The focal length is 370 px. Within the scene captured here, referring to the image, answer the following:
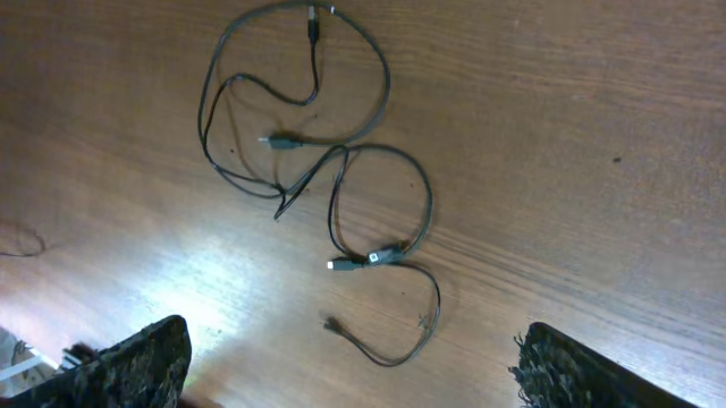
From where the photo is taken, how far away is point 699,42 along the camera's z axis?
25.7cm

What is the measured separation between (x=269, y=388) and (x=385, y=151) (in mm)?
321

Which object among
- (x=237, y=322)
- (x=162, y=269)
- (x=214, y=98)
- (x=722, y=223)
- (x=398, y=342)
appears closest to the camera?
(x=722, y=223)

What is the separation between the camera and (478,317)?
33.9 cm

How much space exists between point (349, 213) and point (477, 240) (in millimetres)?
126

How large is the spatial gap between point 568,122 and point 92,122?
1.925 ft

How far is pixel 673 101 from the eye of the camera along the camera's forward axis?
10.47 inches

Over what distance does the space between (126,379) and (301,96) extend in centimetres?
34.4

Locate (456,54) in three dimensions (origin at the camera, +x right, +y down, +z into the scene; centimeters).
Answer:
(8.4, -12.9, 31.9)

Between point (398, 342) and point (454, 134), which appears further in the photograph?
point (398, 342)

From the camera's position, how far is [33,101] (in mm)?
557

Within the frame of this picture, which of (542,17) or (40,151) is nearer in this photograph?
(542,17)

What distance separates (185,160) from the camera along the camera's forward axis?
45.3 cm

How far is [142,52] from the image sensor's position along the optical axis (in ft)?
1.509

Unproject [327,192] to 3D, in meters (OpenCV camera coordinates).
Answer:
(-0.034, -0.012, 0.383)

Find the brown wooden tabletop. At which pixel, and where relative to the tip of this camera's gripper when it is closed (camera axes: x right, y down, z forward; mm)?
(217,299), offset (-179, 87, 367)

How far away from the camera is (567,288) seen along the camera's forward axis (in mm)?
307

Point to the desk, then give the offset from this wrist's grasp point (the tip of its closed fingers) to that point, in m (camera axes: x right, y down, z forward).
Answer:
(590,136), offset (0.182, -0.088, 0.193)

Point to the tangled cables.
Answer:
[342, 150]

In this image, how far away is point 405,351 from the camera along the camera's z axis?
14.63 inches
